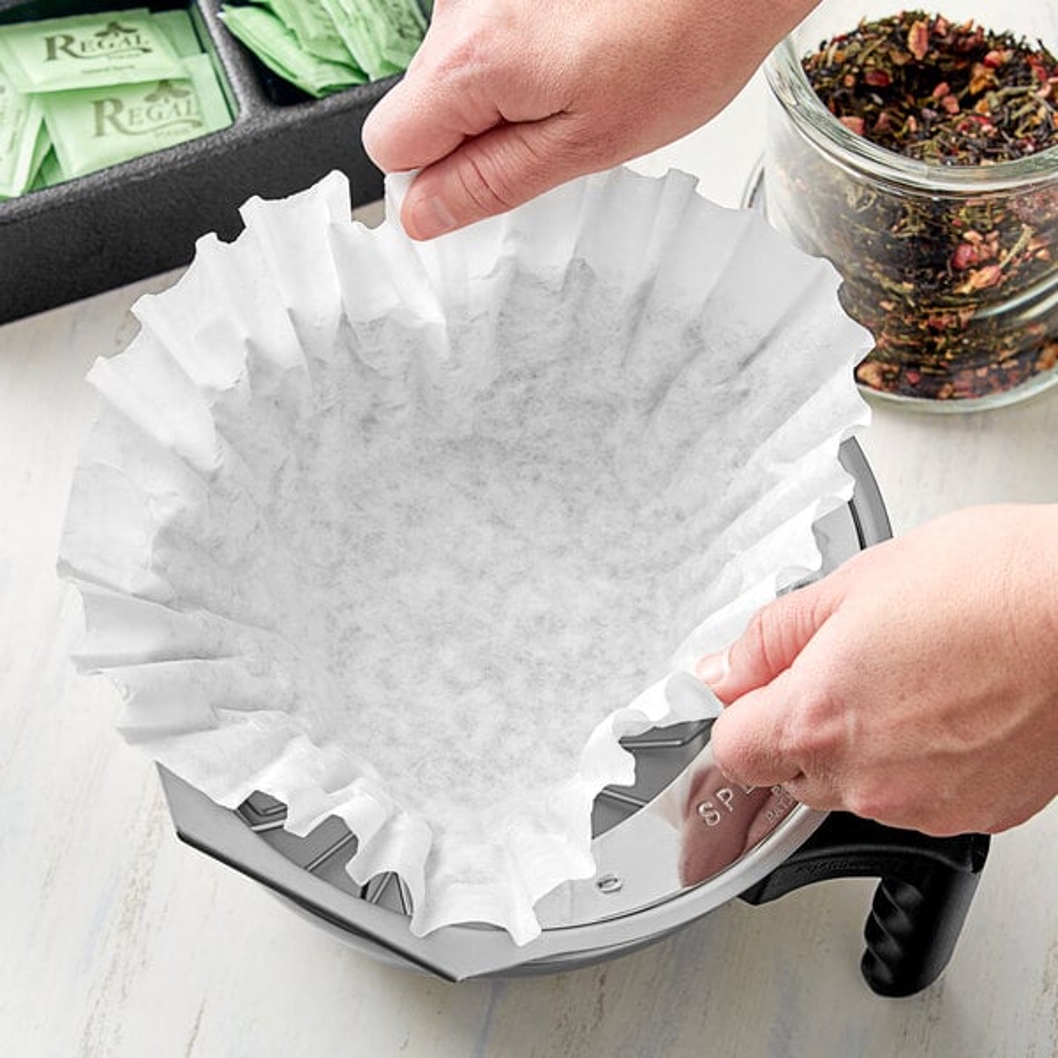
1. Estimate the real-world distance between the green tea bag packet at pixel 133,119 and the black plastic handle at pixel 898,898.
Roughly 39.3 cm
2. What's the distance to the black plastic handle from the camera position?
Roughly 78.8 cm
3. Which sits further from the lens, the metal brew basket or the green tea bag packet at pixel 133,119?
The green tea bag packet
